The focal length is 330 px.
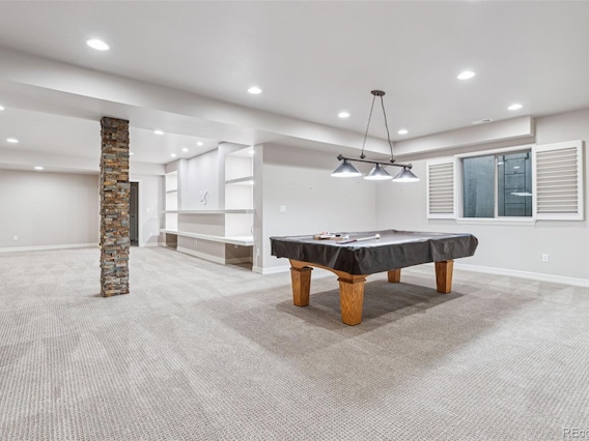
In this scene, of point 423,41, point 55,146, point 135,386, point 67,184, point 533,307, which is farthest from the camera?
point 67,184

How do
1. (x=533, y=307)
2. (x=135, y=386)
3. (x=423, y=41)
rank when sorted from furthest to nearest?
(x=533, y=307), (x=423, y=41), (x=135, y=386)

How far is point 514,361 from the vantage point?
7.89 ft

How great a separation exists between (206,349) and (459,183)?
5566 millimetres

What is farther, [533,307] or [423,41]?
[533,307]

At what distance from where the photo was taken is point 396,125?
18.8ft

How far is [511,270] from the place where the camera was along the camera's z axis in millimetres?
5510

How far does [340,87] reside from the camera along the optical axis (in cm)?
400

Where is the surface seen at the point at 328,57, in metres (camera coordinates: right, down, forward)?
(0.33, -1.61, 3.24)

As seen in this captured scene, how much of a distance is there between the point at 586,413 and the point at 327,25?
10.2 feet

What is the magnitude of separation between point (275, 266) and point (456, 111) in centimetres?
386

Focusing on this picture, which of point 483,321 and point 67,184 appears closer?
point 483,321

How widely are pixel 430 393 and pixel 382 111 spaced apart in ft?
13.2

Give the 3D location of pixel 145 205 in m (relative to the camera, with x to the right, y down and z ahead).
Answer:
(-4.80, -0.48, 10.68)

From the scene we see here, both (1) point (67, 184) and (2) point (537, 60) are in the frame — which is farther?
(1) point (67, 184)

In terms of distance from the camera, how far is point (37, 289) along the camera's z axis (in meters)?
4.72

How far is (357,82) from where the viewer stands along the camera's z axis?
3.84 m

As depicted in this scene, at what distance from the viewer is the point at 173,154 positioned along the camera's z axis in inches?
348

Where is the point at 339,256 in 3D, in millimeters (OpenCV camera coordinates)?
(422, 334, 3066)

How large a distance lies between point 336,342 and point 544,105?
4.51 meters

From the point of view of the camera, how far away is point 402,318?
3.38 meters

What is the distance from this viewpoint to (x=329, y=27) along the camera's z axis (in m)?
2.71

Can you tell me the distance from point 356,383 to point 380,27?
272 cm
